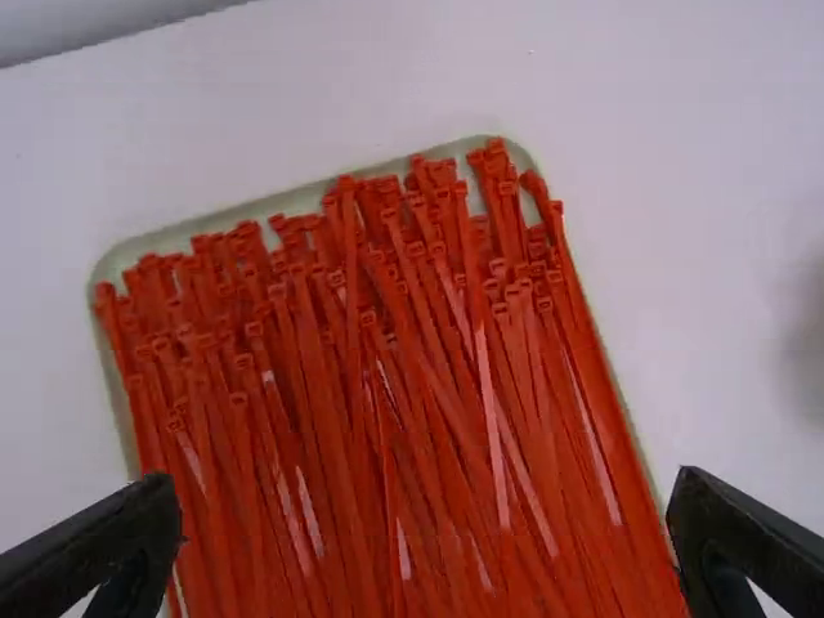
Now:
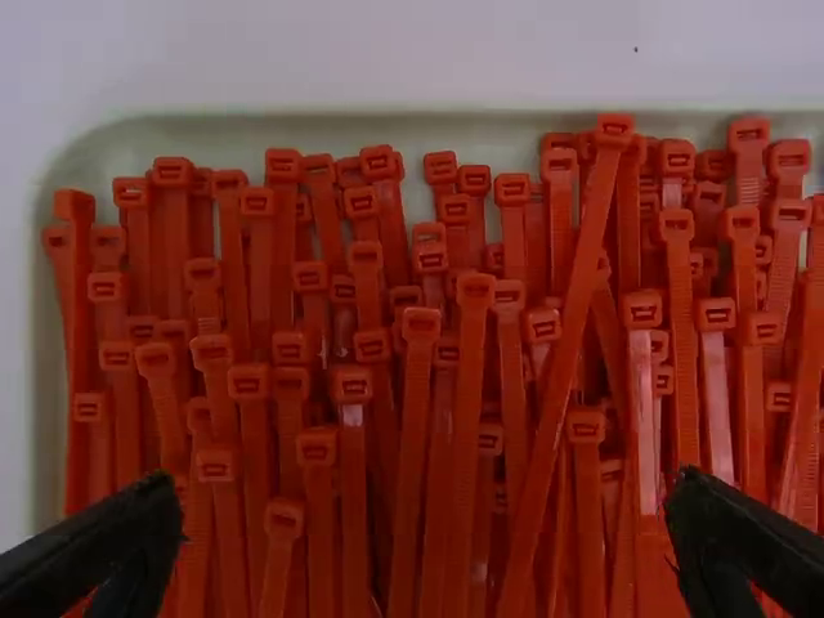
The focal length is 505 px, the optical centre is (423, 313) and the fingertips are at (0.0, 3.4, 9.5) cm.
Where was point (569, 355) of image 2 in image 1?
[353, 288]
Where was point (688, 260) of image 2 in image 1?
[399, 229]
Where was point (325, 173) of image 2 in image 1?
[222, 240]
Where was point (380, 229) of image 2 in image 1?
[253, 259]
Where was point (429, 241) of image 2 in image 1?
[277, 256]
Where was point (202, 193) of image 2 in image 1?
[165, 267]
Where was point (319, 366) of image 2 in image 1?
[239, 328]
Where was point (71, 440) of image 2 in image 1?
[130, 399]
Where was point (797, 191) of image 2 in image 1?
[447, 183]
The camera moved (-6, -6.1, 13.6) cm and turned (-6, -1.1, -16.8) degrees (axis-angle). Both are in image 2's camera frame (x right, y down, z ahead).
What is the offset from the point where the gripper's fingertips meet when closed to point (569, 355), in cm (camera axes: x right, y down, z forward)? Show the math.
In image 1: (353, 288)
Lens distortion: small
With the camera's turn undone = (353, 288) rotated by (6, 1.1, 16.8) degrees = (380, 217)
Shift in x = 380 - 569 = -189 px
Pixels from centre = 380 - 423 = -43 px
Depth = (focal length · move right - pixels from centre · move ahead) / shift = (505 · (-6) - (-43) · 13.6) / (-189) = (-3030 - (-584.8)) / (-189) = -2445.2 / (-189) = 12.9 cm
Right of the camera = (x - centre x) · depth / focal length = (569 - 423) · 12.9 / 505 = 3.7 cm
Down from the camera = (y - centre y) · depth / focal length = (355 - 313) · 12.9 / 505 = 1.1 cm
From the fingertips = (right, down, depth) - fingertips = (3.7, 1.1, 12.9) - (0.0, 3.4, 9.5) = (3.7, -2.3, 3.4) cm
If I closed now, would that point be between the fingertips? no
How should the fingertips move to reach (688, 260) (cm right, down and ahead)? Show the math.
In image 1: (399, 229)
Lens distortion: small
With the camera's turn undone = (399, 229) rotated by (6, 1.1, 16.8) degrees = (442, 172)
Shift in x = 442 - 688 = -246 px
Pixels from centre = 442 - 423 = 19 px
Depth = (focal length · move right - pixels from centre · move ahead) / shift = (505 · (-6) - 19 · 13.6) / (-246) = (-3030 - 258.4) / (-246) = -3288.4 / (-246) = 13.4 cm
Right of the camera = (x - centre x) · depth / focal length = (688 - 423) · 13.4 / 505 = 7.0 cm
Down from the camera = (y - centre y) · depth / focal length = (260 - 313) · 13.4 / 505 = -1.4 cm
From the fingertips = (right, down, depth) - fingertips = (7.0, -1.4, 13.4) - (0.0, 3.4, 9.5) = (7.0, -4.8, 3.9) cm
If I closed now, would that point be between the fingertips? no
